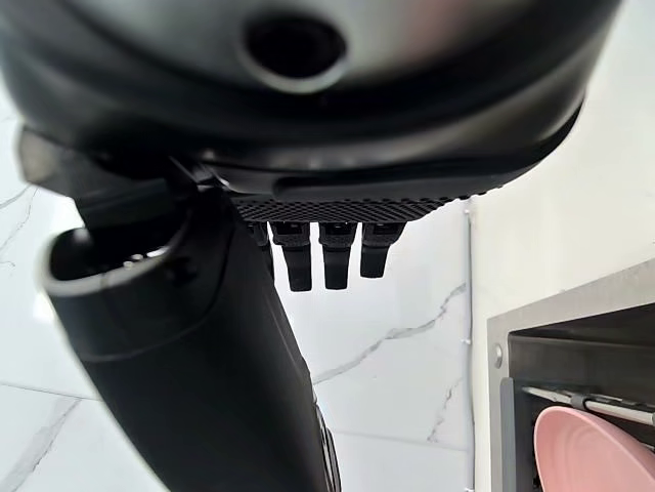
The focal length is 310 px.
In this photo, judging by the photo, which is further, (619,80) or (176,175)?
(619,80)

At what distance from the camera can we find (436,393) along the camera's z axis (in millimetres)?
450

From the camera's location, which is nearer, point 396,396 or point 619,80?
point 619,80

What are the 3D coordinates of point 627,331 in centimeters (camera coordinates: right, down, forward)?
(17.6, 4.3, 18.1)

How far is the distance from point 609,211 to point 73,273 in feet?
1.072

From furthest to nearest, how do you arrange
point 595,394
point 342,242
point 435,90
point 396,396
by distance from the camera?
point 396,396
point 595,394
point 342,242
point 435,90

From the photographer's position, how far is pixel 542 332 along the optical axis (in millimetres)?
239

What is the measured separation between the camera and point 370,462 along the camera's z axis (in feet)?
1.419

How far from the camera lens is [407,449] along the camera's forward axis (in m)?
0.437

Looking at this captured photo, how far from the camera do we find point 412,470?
431 millimetres

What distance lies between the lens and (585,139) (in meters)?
0.276

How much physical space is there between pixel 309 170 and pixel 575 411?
226 millimetres

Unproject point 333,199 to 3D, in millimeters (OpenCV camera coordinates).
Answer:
(1, -13, 71)

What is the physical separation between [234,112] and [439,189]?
1.72 inches

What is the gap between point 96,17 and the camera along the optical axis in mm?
37

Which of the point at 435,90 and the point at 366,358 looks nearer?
the point at 435,90

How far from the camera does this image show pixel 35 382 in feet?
1.534

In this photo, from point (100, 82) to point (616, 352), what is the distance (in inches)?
11.05

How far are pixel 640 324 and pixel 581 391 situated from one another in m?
0.068

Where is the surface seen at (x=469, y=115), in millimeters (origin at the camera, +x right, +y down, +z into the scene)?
(23, -24, 51)

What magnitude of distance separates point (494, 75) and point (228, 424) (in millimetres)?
73

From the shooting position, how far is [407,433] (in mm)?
441

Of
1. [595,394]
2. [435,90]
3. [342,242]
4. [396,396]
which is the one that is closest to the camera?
[435,90]
